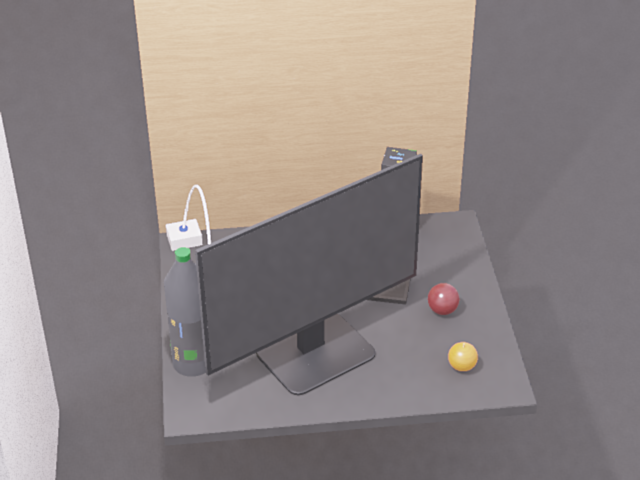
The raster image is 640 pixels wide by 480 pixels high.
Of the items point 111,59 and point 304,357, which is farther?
point 111,59

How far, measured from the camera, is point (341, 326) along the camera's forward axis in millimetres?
2859

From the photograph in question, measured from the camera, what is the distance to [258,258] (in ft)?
8.29

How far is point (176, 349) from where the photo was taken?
2.72m

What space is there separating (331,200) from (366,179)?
87mm

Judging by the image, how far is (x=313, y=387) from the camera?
272.1 centimetres

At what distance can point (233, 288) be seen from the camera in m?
2.53

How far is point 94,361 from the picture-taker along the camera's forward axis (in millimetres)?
3642

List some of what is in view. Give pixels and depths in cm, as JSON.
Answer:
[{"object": "monitor", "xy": [309, 278], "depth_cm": 264.9}]

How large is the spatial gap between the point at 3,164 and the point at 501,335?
45.62 inches

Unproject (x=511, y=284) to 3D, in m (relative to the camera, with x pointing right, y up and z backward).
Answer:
(0.572, -0.133, -3.879)

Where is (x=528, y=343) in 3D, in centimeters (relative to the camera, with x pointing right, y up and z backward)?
(59.2, -29.4, -368.7)

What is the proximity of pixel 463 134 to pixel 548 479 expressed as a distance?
90.4cm

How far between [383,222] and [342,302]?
0.20 m

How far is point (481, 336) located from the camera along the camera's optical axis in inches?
112.07

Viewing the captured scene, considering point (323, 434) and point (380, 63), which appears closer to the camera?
point (380, 63)

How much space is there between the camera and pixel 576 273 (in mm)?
3916

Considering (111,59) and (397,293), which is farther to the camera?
(111,59)
